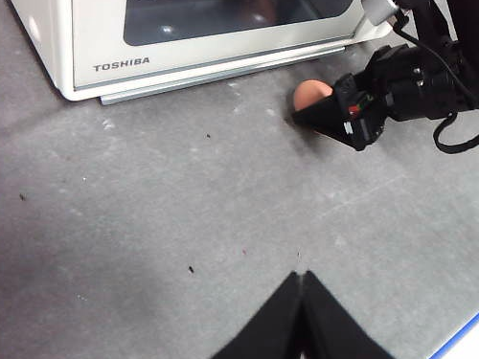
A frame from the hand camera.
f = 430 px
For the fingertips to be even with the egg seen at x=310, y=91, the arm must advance 32.3 cm.
